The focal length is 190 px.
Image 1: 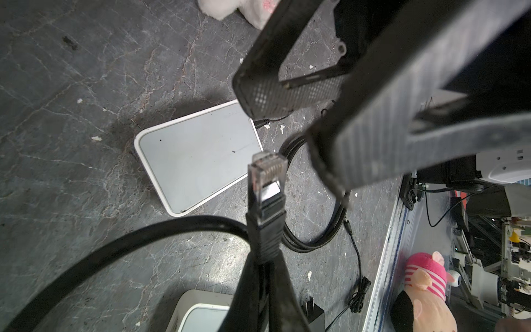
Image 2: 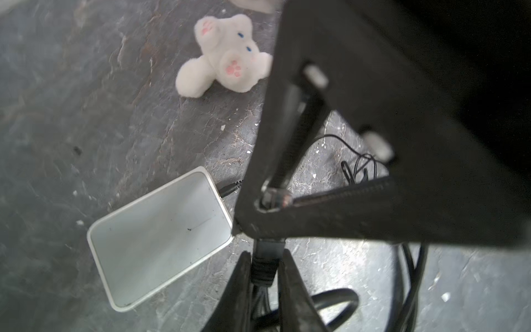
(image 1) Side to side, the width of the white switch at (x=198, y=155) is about 2.7in.
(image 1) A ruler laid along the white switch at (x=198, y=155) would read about 4.1in.
